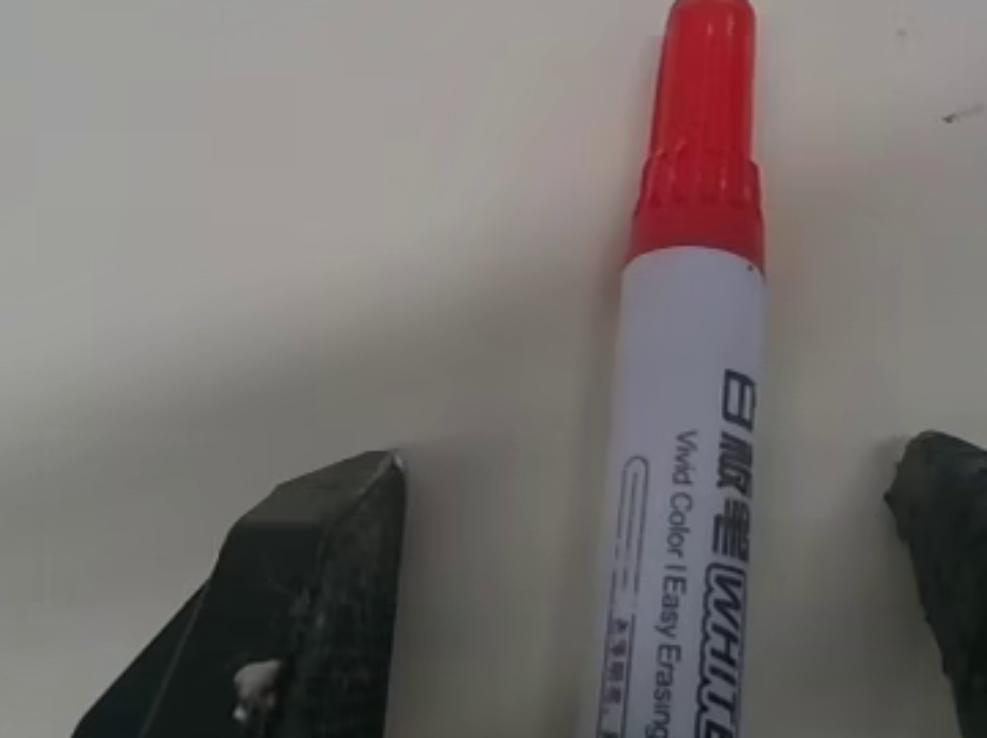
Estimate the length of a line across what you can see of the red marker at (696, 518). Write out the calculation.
Actual size ≈ 1.3 cm
Edges: (607, 511), (751, 523)
Apparent size = sqrt((751 - 607)^2 + (523 - 511)^2) = 144 px
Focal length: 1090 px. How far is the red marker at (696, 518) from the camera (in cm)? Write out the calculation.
Depth = focal length * actual size / apparent size = 1090 * 1.3 / 144 = 9.8 cm
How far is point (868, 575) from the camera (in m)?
0.108
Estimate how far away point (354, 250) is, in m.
0.121
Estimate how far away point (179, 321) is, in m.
0.120
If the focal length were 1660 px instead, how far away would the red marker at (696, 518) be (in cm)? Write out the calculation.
Depth = focal length * actual size / apparent size = 1660 * 1.3 / 144 = 15.0 cm
